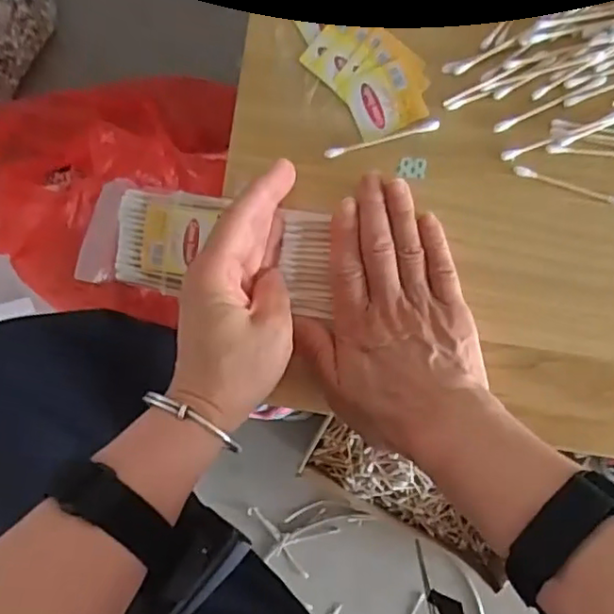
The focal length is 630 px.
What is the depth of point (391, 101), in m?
0.389
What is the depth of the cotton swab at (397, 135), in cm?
39.3
